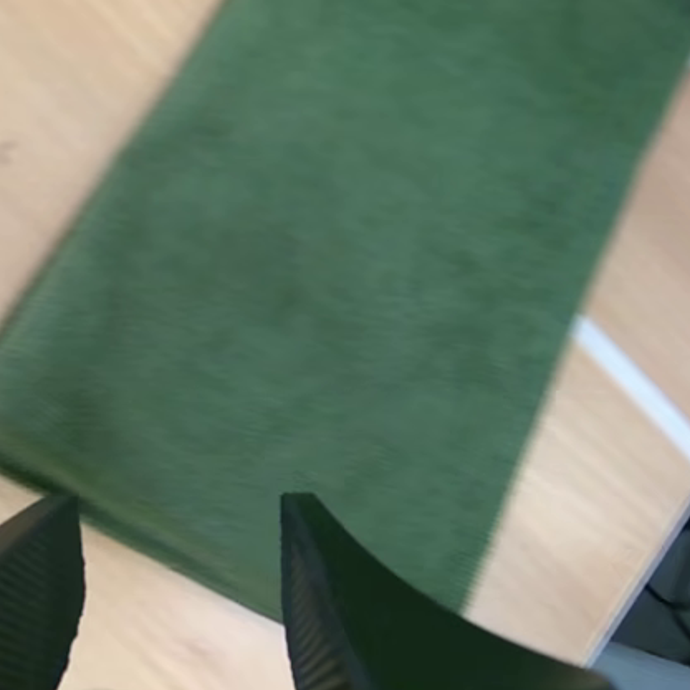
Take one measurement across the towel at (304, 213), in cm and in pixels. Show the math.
True size: about 20.0 cm
Edge pixels: (130, 142), (570, 323)
Apparent size = sqrt((570 - 130)^2 + (323 - 142)^2) = 476 px
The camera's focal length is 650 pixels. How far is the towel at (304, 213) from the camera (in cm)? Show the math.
Depth = focal length * true size / apparent size = 650 * 20.0 / 476 = 27.3 cm
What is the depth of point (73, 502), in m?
0.121
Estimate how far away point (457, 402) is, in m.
0.260
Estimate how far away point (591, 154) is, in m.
0.292
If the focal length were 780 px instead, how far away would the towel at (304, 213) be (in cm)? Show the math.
Depth = focal length * true size / apparent size = 780 * 20.0 / 476 = 32.8 cm
